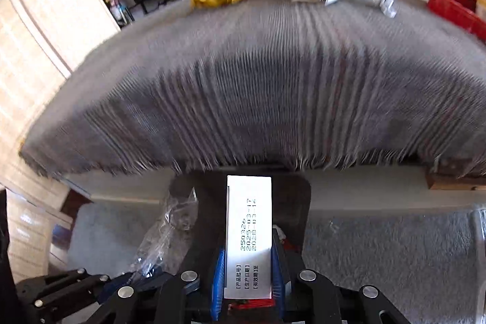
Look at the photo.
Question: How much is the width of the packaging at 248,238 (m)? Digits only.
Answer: 0.023

